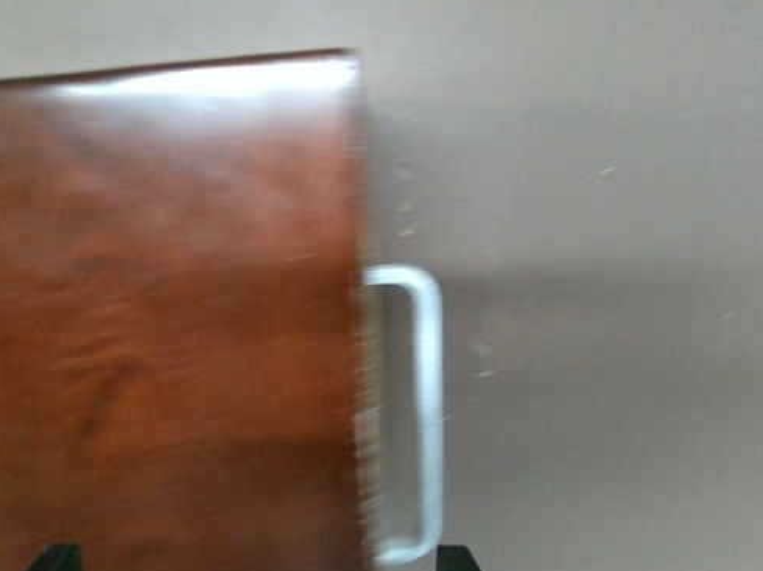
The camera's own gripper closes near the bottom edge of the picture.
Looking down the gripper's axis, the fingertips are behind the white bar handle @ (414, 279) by 28.6 centimeters.
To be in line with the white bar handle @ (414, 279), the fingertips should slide 9.6 centimeters right.
